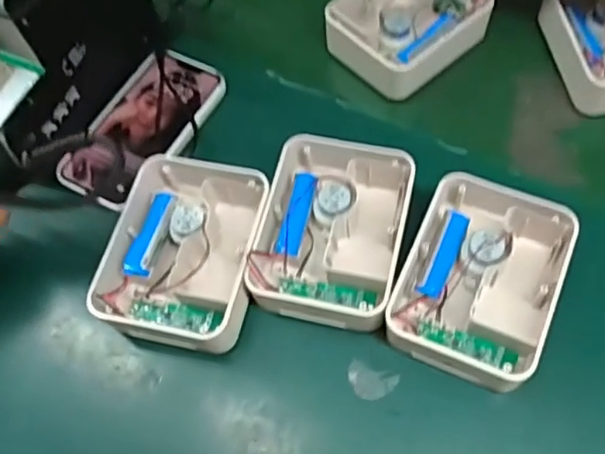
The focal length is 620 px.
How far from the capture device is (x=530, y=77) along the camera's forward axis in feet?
1.78

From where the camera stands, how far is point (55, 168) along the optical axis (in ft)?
1.65

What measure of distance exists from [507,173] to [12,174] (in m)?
0.35

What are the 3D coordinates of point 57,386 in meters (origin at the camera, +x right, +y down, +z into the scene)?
(-0.171, 0.112, 0.441)

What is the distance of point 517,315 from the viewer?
420 mm

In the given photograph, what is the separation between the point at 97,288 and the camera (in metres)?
0.42

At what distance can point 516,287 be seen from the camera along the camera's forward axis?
0.43 m

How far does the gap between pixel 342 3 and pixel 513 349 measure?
0.34 metres

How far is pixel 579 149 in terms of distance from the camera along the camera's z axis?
501mm

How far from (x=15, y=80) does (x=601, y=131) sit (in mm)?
462

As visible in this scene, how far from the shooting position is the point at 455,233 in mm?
428

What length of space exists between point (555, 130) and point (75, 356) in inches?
16.37

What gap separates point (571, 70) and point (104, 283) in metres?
0.41

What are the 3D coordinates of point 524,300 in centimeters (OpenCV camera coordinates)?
(15.6, 5.2, 42.5)

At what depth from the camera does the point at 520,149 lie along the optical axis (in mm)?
502

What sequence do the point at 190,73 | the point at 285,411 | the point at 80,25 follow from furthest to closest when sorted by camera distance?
1. the point at 190,73
2. the point at 80,25
3. the point at 285,411

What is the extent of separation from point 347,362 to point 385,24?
0.951ft

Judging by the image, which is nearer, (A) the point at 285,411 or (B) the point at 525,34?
(A) the point at 285,411

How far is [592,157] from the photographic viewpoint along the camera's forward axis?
1.631ft

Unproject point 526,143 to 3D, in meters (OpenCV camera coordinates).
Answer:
(0.186, -0.069, 0.504)

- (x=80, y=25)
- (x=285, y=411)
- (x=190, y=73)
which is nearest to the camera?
(x=285, y=411)

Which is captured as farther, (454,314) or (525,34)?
(525,34)

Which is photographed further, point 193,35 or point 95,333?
point 193,35
